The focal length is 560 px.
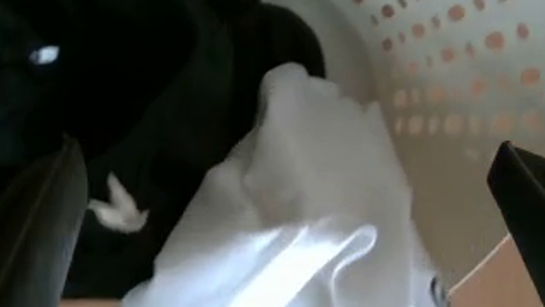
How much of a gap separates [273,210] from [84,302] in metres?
0.374

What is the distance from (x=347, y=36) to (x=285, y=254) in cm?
40.9

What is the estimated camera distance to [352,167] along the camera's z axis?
47.1 centimetres

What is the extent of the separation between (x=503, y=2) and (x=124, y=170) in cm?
32.2

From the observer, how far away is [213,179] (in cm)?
40.5

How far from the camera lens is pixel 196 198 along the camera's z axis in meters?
0.383

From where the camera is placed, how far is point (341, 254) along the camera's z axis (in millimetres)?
313

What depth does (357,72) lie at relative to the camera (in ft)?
2.210

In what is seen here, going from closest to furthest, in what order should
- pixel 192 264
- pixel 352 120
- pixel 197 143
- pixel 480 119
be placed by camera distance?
pixel 192 264 < pixel 197 143 < pixel 480 119 < pixel 352 120

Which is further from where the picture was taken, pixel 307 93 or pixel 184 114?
pixel 307 93

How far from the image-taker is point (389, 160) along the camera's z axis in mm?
527

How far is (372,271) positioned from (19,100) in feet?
0.768

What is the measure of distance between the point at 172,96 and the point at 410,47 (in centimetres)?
34.3

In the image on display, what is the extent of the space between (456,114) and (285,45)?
21.7cm

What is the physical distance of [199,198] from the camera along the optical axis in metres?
0.382

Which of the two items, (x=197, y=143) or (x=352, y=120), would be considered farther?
(x=352, y=120)

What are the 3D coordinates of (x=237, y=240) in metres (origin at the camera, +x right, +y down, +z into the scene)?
(-0.021, 0.051, 0.320)

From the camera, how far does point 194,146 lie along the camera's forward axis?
1.236 ft

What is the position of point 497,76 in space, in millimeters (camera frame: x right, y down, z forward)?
(187, -64, 477)

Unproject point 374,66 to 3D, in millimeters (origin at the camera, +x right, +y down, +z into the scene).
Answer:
(118, -101, 664)

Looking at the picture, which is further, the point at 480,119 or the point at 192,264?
the point at 480,119

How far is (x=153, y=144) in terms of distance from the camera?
326mm

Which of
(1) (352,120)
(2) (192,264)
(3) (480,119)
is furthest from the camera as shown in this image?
(1) (352,120)
